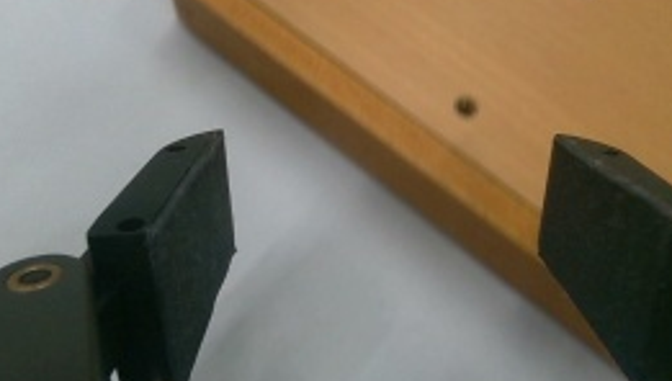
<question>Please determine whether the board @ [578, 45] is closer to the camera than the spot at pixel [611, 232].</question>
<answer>no</answer>
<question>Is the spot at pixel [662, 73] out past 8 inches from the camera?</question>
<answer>no</answer>
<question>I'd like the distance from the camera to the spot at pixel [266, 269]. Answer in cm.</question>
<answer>Estimated at 13.4 centimetres.</answer>
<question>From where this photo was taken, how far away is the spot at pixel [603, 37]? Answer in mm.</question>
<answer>147 millimetres or so.</answer>
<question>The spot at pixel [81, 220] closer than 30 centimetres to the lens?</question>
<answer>yes</answer>
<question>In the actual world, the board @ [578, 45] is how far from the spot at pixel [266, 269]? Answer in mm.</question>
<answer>~99 millimetres</answer>
